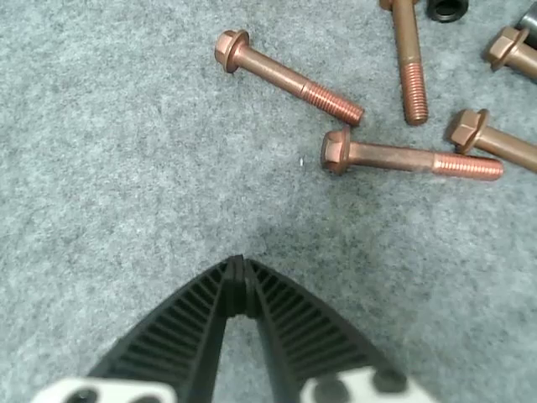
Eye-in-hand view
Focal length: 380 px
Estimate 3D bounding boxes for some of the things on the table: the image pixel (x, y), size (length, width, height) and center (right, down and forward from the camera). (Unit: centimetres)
- copper flange bolt: [338, 151]; [7.5, 1.7, 1.7]; [6.0, -1.6, 16.0] cm
- copper flange bolt: [232, 49]; [7.3, 1.7, 1.7]; [1.0, -5.6, 17.6] cm

